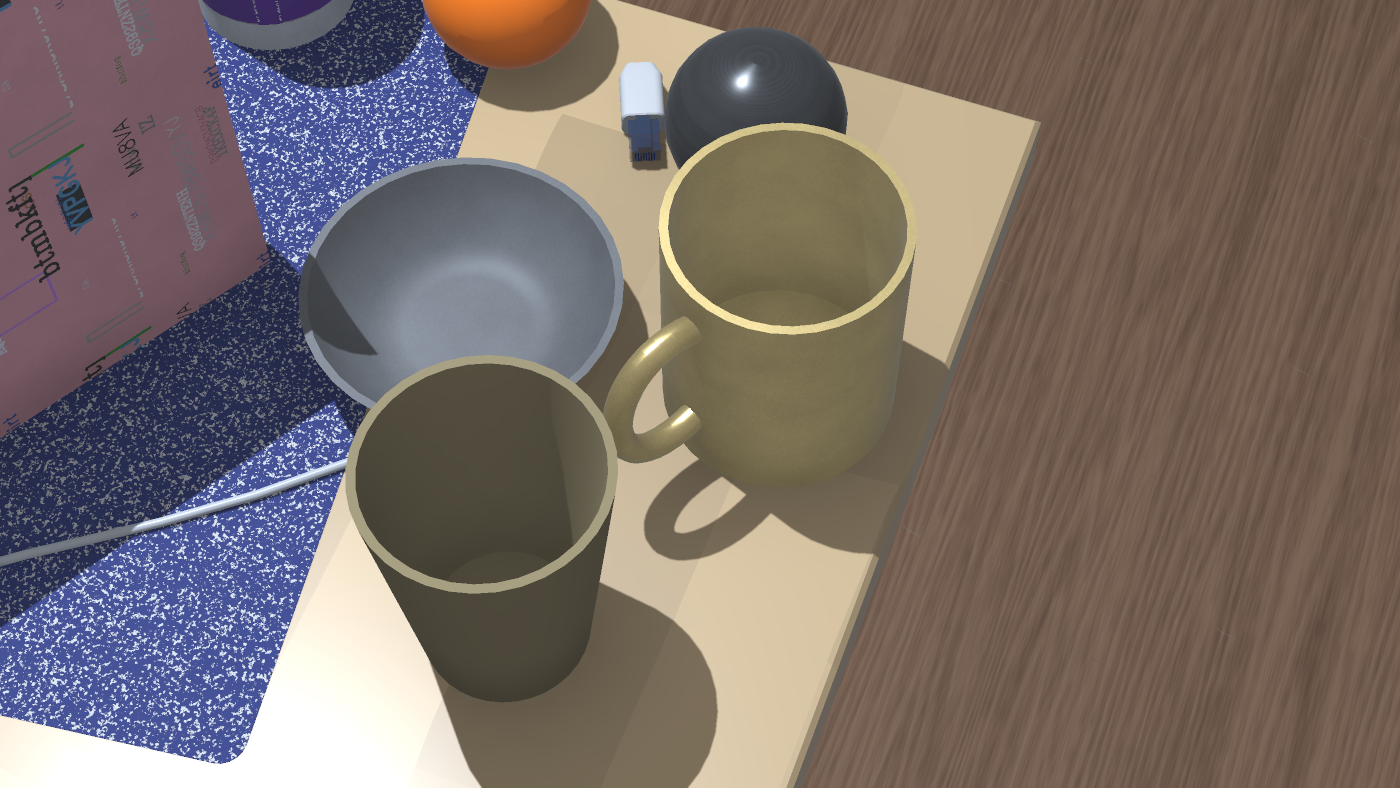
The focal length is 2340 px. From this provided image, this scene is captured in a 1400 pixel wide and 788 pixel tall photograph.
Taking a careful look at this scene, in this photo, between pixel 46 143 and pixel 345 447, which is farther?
pixel 345 447

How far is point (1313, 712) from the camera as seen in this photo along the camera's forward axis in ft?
5.874

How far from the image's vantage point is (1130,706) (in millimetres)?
1793

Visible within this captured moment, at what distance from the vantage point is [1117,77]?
2108mm

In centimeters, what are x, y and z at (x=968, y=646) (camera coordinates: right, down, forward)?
(20.9, 19.6, 181.9)

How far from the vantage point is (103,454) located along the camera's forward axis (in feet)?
2.681

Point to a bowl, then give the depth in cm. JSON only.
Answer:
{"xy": [459, 275], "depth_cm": 85.1}

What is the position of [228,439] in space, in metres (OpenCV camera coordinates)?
(-0.165, 0.016, 0.820)

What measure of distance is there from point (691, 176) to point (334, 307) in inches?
5.81

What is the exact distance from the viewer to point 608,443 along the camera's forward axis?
698mm

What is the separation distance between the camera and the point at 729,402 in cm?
77.0

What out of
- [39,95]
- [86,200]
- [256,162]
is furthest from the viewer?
[256,162]

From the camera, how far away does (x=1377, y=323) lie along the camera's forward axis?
1.973 meters

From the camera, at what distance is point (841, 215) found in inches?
31.42

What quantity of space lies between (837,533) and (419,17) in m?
0.277

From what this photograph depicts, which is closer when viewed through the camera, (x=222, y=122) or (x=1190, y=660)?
(x=222, y=122)

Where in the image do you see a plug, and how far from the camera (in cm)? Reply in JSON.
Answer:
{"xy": [642, 109], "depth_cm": 88.0}

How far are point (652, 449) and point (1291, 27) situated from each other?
1.508 metres

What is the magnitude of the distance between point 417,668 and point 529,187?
18.2cm
